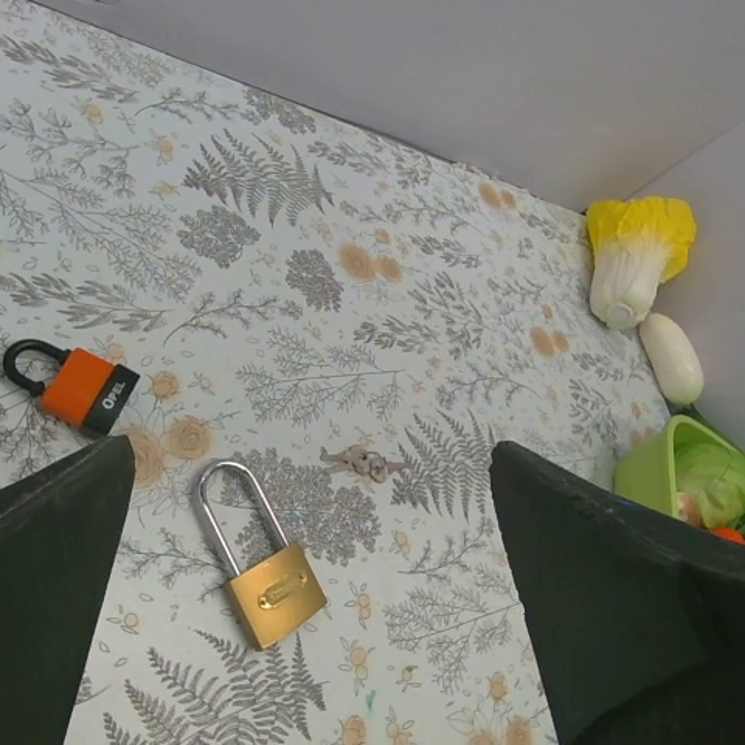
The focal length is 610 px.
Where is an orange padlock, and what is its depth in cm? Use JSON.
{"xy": [76, 385], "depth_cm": 34.6}
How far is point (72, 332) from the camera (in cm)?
38.0
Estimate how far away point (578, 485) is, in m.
0.11
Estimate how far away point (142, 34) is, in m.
0.53
